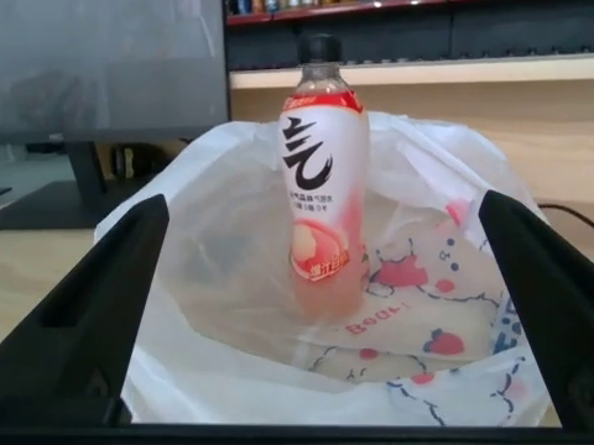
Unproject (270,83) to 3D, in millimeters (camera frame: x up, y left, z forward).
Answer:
(178, 34, 519)

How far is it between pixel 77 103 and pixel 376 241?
45.1 centimetres

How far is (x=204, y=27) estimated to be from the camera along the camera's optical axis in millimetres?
509

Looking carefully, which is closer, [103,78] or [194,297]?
[194,297]

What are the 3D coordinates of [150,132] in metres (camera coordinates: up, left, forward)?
(0.120, 0.197, 0.545)

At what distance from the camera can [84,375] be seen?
72mm

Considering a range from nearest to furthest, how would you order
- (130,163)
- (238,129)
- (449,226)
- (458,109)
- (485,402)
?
(485,402), (238,129), (449,226), (458,109), (130,163)

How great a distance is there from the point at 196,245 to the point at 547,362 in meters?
0.263

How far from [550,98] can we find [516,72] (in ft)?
0.355

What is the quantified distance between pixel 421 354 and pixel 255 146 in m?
0.191

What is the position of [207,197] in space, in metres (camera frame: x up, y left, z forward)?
(0.019, 0.068, 0.307)

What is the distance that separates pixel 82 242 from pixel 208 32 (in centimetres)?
30.9

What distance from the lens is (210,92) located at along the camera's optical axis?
522 millimetres

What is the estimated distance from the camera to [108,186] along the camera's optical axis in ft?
2.146

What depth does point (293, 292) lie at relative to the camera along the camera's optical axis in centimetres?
33.5

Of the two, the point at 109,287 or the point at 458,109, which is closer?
the point at 109,287

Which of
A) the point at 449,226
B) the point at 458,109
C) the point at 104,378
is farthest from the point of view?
the point at 458,109

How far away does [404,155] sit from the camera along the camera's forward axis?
0.358 m

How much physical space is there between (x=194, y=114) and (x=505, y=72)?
0.366m

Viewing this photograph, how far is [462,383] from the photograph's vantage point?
22.0 cm

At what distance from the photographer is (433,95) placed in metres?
0.530

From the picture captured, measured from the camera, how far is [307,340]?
0.308m
